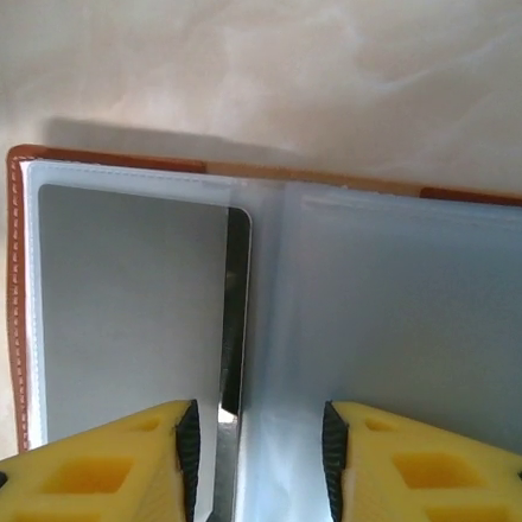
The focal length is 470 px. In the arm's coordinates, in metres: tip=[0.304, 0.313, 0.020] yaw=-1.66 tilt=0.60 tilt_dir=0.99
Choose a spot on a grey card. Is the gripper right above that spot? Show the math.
Grey card: at (131, 295)
Where the gripper would land: (265, 421)
Gap right in the image: about -0.039 m
Gap up in the image: about 0.021 m
Image right, in the arm's axes = (cos(yaw), sin(yaw)) = (cos(-1.66), sin(-1.66)) = (-0.089, -0.996)
Image up, in the arm's axes = (-sin(yaw), cos(yaw)) = (0.996, -0.089)
Move = gap right * image right + gap up * image up = -0.039 * (-0.089, -0.996) + 0.021 * (0.996, -0.089) = (0.024, 0.037) m
Target = tip + move = (0.304, 0.313) + (0.024, 0.037) = (0.328, 0.350) m
Distance to move = sqrt(0.024^2 + 0.037^2) = 0.044 m
Lined up (within 0.02 m)? 0.044 >= 0.02, so no
